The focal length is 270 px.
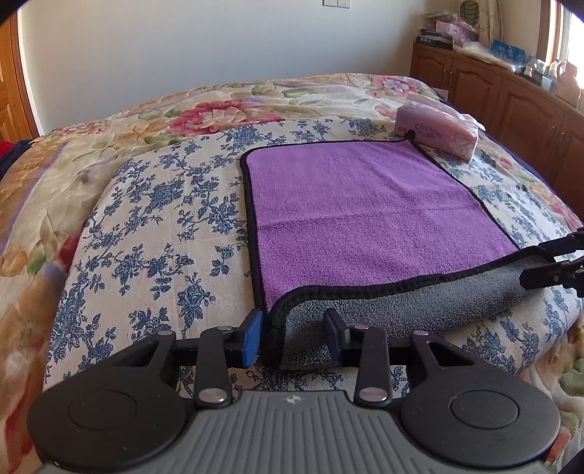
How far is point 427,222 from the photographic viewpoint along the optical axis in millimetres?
263

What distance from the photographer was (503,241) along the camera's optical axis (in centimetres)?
24.6

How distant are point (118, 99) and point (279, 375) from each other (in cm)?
173.6

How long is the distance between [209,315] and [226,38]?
1.577 m

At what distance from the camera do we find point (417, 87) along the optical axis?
807mm

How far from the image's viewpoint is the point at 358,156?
0.368 m

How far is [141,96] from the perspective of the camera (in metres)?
1.200

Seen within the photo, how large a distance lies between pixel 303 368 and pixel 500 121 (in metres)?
1.504

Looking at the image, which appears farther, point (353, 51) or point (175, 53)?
point (353, 51)

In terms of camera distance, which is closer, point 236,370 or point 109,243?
point 236,370

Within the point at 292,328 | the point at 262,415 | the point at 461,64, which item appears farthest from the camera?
the point at 461,64

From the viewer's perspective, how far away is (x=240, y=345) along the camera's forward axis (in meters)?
0.091

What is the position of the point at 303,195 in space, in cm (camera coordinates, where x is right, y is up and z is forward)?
(0.8, 6.2, 29.1)

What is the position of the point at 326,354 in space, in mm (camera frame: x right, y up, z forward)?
(18, -58, 147)

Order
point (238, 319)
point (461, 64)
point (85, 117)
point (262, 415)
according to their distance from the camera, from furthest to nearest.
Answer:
point (85, 117)
point (461, 64)
point (238, 319)
point (262, 415)

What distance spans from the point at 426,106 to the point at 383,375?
483 millimetres

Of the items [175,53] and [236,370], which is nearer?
[236,370]

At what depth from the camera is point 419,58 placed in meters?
1.330

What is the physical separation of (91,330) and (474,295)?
0.311 meters

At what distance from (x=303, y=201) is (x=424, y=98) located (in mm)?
322

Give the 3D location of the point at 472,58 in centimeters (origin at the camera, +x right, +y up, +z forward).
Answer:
(95.6, 105.0, 94.3)

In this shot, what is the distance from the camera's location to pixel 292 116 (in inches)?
22.57

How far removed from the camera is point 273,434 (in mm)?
48
